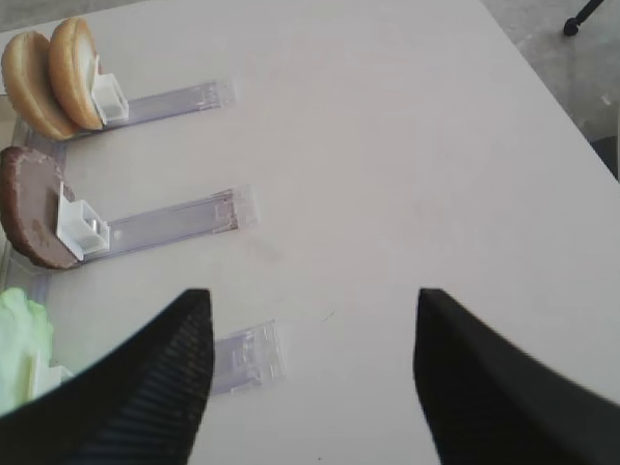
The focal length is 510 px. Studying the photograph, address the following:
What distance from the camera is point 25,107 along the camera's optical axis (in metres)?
0.411

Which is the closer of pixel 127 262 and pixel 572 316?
pixel 572 316

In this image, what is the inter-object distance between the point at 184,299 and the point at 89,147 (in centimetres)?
41.4

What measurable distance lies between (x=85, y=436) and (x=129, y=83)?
516mm

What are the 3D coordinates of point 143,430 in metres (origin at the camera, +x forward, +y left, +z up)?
(0.078, 0.025, -0.030)

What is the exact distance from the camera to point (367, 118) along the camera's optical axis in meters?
0.452

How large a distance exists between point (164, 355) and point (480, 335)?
0.186 ft

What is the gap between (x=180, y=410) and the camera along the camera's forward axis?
98mm

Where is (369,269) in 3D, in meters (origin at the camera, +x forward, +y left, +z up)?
(0.365, -0.043, -0.026)

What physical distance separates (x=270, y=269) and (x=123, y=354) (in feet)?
0.942

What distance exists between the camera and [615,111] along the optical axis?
1409mm

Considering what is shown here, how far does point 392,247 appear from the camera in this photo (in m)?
0.373

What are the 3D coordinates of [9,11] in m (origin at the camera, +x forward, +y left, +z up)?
(2.194, 1.299, 0.956)

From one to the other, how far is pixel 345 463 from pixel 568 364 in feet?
0.483

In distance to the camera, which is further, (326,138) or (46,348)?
(326,138)

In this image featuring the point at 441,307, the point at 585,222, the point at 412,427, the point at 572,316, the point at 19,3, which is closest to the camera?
the point at 441,307

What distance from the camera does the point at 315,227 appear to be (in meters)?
0.391

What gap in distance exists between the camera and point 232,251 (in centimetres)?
38.7

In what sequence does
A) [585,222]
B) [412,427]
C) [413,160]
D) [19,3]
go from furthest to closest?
[19,3] > [413,160] > [585,222] > [412,427]

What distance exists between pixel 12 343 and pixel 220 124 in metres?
0.258

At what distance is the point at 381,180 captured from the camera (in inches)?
16.14

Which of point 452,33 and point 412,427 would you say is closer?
point 412,427

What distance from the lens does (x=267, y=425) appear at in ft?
1.026
